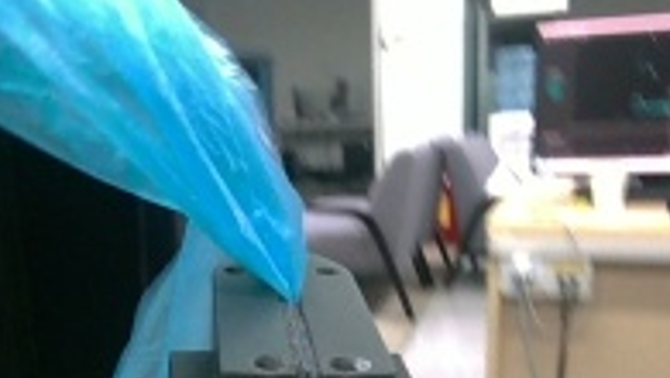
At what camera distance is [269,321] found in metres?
0.09

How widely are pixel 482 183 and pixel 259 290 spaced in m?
3.79

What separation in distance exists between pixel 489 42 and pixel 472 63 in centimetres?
16.2

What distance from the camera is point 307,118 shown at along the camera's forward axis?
222.62 inches

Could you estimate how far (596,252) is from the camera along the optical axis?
155.7 centimetres

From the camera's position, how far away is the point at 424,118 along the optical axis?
513.7cm

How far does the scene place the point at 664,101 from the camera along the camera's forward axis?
1921mm

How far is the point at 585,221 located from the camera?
162.4cm

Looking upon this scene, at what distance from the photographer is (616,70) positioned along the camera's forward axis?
6.329 feet

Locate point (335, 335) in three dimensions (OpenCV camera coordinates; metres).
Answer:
(0.000, 0.017, 0.088)

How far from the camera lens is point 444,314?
11.474 ft

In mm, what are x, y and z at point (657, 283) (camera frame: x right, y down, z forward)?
(609, 187, 1533)

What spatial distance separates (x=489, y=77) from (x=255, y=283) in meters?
5.14

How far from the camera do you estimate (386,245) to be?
11.469ft

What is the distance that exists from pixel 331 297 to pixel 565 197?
6.068ft

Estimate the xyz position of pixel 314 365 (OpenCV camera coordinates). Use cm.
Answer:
(-0.2, 2.0, 8.2)

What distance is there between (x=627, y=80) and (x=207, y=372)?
1.98m

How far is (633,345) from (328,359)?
1.60m
